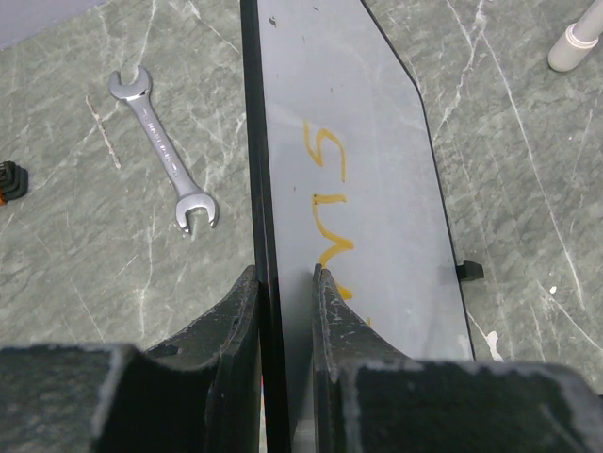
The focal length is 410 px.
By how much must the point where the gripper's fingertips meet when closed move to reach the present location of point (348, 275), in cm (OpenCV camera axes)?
(2.3, 0.3, 2.8)

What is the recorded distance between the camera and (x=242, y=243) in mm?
412

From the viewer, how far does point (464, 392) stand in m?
0.032

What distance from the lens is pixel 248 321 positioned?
0.094m

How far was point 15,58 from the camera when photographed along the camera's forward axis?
0.489 meters

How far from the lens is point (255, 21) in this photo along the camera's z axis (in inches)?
6.25

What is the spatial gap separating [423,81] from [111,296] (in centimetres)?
40.6

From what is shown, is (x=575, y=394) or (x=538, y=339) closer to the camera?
(x=575, y=394)

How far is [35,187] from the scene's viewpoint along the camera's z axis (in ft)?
1.438

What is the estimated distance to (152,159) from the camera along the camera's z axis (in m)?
0.443

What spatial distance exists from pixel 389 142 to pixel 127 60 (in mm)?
359

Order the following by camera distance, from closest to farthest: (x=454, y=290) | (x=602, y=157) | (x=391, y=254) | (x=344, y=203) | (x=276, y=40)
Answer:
(x=276, y=40) < (x=344, y=203) < (x=391, y=254) < (x=454, y=290) < (x=602, y=157)

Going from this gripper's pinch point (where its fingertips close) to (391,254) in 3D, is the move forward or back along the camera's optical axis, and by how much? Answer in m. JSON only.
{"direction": "forward", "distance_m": 0.082}

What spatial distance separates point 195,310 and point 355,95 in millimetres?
257

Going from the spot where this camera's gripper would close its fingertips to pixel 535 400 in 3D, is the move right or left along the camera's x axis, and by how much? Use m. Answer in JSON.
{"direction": "right", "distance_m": 0.022}

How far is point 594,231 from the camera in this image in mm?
404

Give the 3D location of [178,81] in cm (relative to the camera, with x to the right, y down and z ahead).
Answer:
(-14.2, -16.7, 47.2)

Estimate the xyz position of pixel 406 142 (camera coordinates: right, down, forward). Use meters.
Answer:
(0.086, -0.069, 0.330)

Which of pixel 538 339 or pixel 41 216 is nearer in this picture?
pixel 538 339

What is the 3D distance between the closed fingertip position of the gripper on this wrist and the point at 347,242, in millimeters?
43

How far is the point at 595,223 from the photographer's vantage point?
1.333 feet

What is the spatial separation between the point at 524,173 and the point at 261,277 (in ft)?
1.292

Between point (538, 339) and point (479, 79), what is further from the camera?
point (479, 79)

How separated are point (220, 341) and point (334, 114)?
153 mm

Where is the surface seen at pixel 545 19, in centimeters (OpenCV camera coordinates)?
(29.6, -25.0, 48.1)

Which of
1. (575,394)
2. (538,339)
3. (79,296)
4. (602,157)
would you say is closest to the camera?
(575,394)

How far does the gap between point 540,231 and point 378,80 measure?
24.4 centimetres
